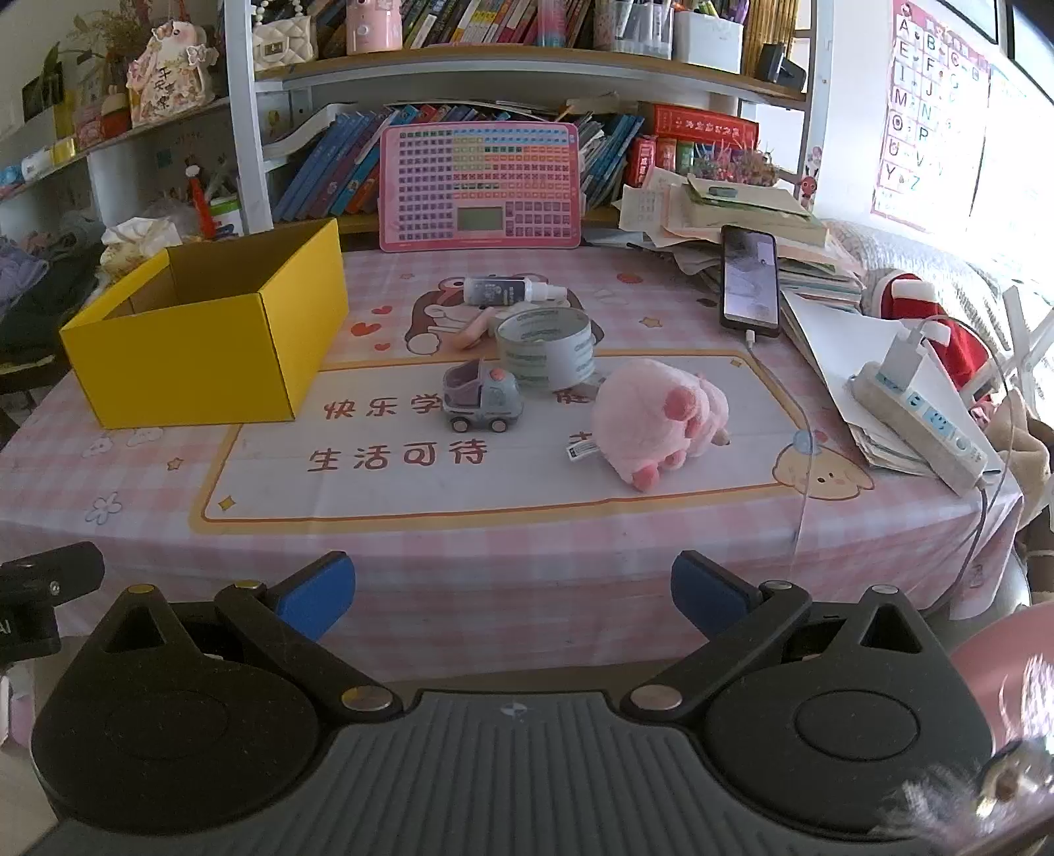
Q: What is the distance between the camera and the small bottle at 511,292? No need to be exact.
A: about 55 centimeters
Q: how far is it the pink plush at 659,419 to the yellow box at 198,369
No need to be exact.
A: about 36 centimeters
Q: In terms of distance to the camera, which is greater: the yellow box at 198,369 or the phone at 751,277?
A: the phone
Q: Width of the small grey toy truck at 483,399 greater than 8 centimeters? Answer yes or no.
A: no
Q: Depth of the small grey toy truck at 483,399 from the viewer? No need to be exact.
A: about 37 centimeters
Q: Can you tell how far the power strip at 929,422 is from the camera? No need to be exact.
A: about 35 centimeters
